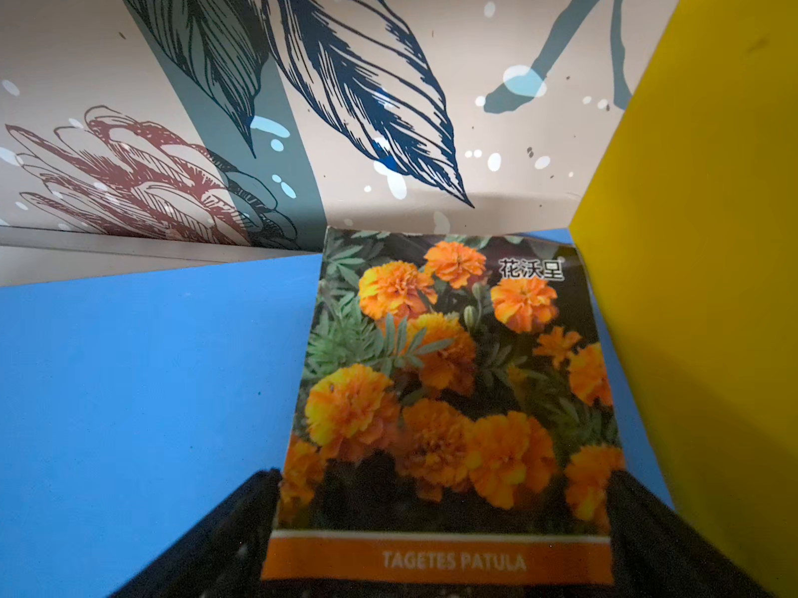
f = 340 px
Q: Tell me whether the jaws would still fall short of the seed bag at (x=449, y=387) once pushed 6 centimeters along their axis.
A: no
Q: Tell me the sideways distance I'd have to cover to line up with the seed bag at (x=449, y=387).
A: right 0.4 centimeters
